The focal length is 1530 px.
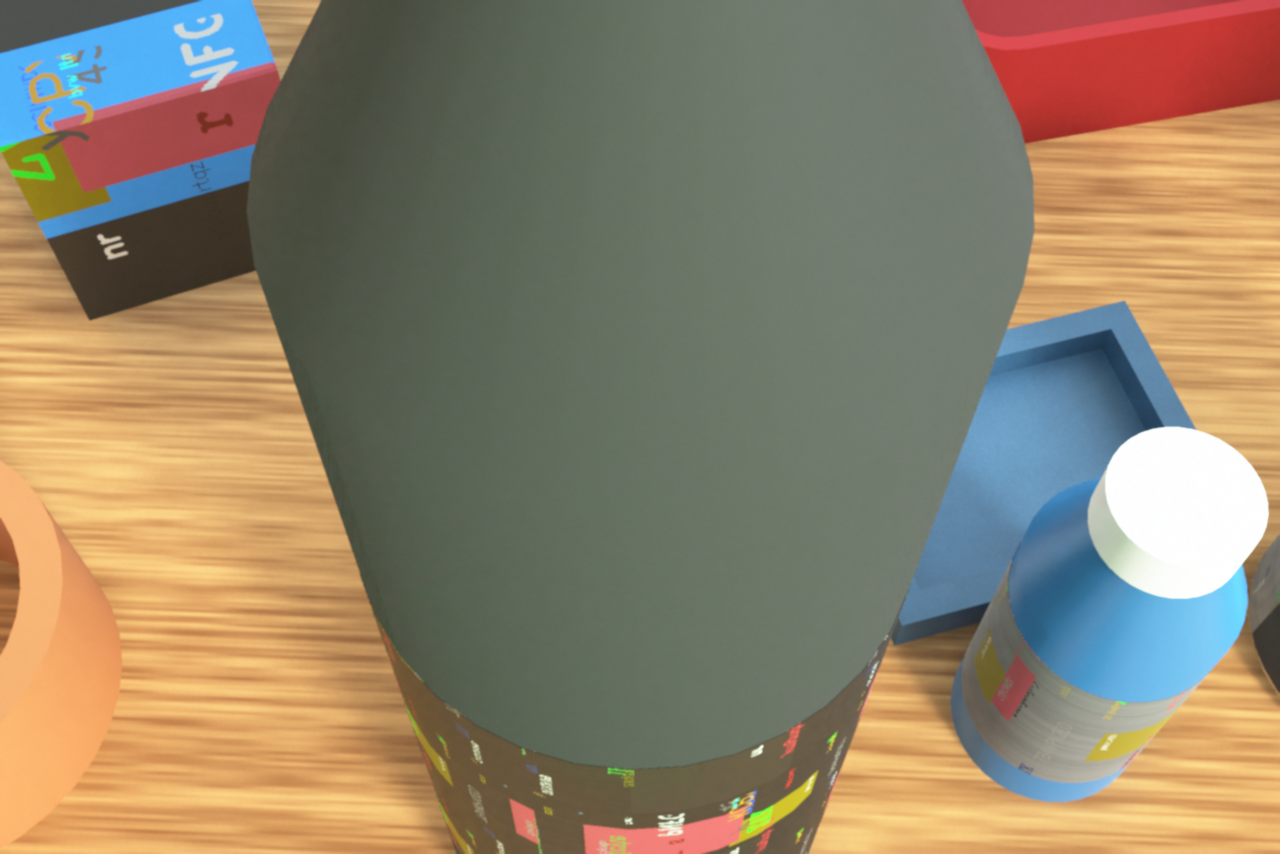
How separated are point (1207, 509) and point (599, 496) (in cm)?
17.5

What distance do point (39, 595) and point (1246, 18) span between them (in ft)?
1.211

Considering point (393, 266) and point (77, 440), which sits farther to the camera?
point (77, 440)

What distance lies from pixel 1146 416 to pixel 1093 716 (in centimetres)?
12.5

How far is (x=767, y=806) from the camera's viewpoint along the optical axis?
0.249 metres

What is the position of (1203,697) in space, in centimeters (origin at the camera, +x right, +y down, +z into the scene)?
(14.2, 6.8, 38.6)

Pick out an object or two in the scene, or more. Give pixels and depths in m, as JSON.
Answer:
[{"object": "bottle", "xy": [1110, 615], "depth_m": 0.298}]

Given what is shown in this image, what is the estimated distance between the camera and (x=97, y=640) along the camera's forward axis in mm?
369

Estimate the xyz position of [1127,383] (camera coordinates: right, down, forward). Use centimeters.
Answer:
(13.6, -1.2, 42.7)

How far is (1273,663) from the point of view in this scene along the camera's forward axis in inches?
14.95

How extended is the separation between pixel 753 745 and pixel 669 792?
0.055 feet

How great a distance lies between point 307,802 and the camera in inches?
14.57

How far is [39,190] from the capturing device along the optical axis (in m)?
0.394

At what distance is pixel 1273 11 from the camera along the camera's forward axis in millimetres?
452

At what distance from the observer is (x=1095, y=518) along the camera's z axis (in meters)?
0.293

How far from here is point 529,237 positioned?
0.445ft

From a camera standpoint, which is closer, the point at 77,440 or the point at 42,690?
the point at 42,690

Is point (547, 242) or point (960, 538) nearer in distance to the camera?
point (547, 242)
